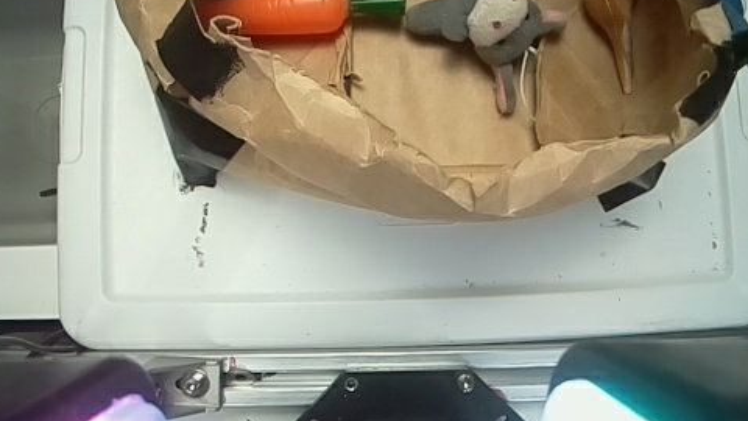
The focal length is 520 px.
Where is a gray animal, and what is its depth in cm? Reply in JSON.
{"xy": [486, 17], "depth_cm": 25.2}
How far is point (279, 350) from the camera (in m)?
0.292
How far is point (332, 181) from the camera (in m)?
0.186
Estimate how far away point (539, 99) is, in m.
0.282
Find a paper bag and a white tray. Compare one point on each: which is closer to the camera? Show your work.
Paper bag: at (379, 161), depth ≈ 16.8 cm
White tray: at (410, 279), depth ≈ 28.5 cm
Comparison: 16.8 < 28.5
Closer to the camera: paper bag
